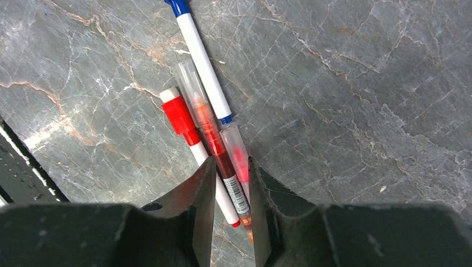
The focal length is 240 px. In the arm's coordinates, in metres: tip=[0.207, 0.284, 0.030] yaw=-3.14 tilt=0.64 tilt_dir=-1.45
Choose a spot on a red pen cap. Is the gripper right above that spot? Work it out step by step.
Red pen cap: pixel (174, 105)
Spot straight below the gripper: (234, 153)
Error right in the picture ≈ -0.038 m
Error up in the picture ≈ 0.033 m
Picture right, in the arm's axes = (cos(yaw), sin(yaw)) = (cos(-3.14), sin(-3.14)) = (-1.000, -0.002)
Picture up, in the arm's axes = (-sin(yaw), cos(yaw)) = (0.002, -1.000)
Move = error right × picture right + error up × picture up = -0.038 × (-1.000, -0.002) + 0.033 × (0.002, -1.000) = (0.038, -0.033) m
Target = tip + move = (0.207, 0.284) + (0.038, -0.033) = (0.245, 0.251) m
Distance to move = √(0.038² + (-0.033)²) = 0.050 m
Lined up (within 0.02 m)? 0.050 ≥ 0.02, so no
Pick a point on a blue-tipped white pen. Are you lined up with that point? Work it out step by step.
Blue-tipped white pen: pixel (198, 54)
Spot straight below the gripper: (234, 153)
Error right in the picture ≈ -0.022 m
Error up in the picture ≈ 0.065 m
Picture right, in the arm's axes = (cos(yaw), sin(yaw)) = (cos(-3.14), sin(-3.14)) = (-1.000, -0.002)
Picture up, in the arm's axes = (-sin(yaw), cos(yaw)) = (0.002, -1.000)
Move = error right × picture right + error up × picture up = -0.022 × (-1.000, -0.002) + 0.065 × (0.002, -1.000) = (0.022, -0.065) m
Target = tip + move = (0.207, 0.284) + (0.022, -0.065) = (0.229, 0.219) m
Distance to move = √(0.022² + (-0.065)²) = 0.069 m
Lined up (within 0.02 m)? 0.069 ≥ 0.02, so no
